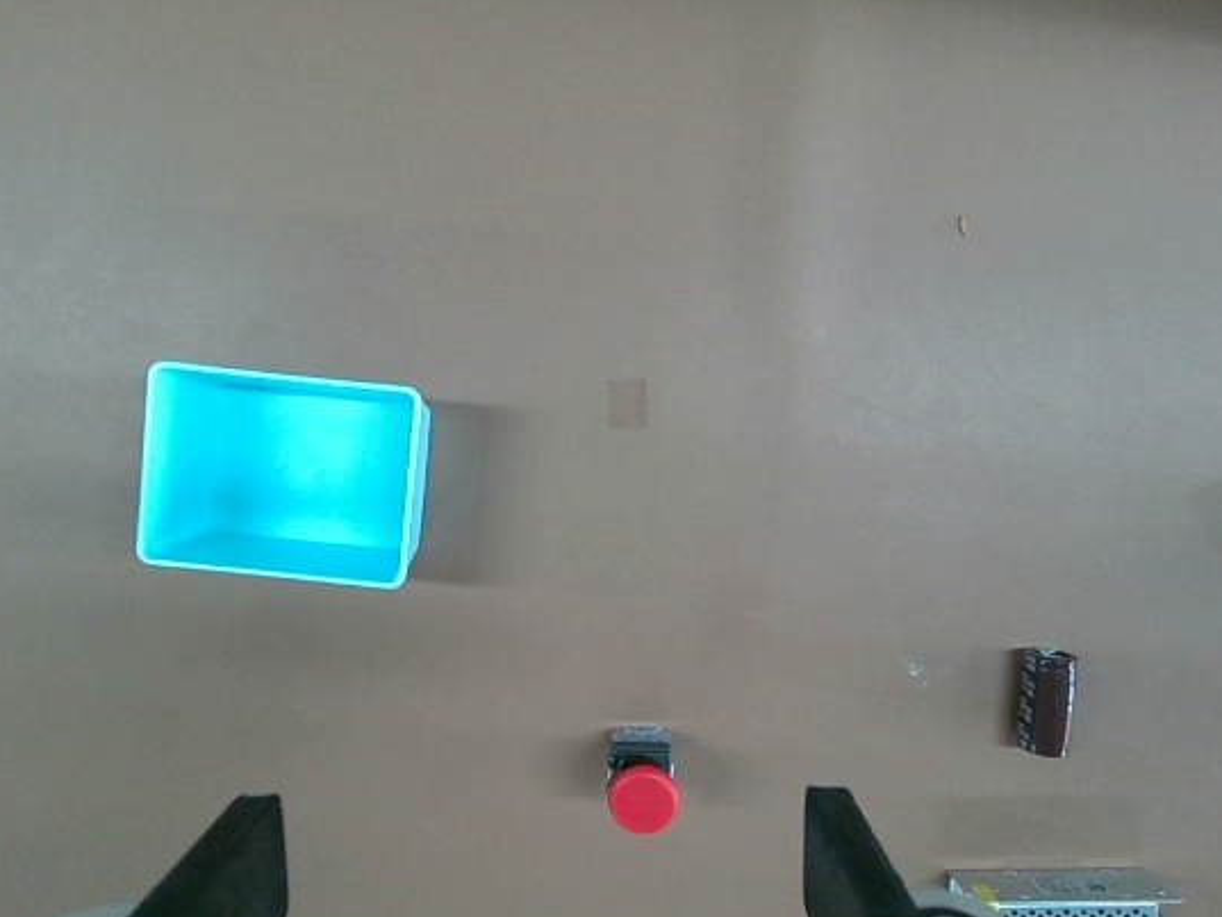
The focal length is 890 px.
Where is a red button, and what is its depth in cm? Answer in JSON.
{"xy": [640, 792], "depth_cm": 48.1}
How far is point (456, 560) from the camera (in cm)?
54.2
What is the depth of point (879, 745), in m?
0.556
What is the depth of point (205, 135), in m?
0.521
